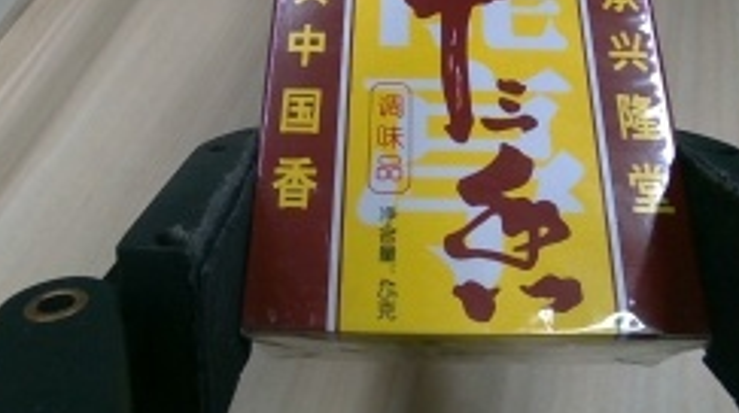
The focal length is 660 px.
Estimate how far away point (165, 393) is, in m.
0.070
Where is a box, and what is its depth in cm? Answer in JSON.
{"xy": [469, 220], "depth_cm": 8.5}
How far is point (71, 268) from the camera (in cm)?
15.7
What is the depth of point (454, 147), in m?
0.088
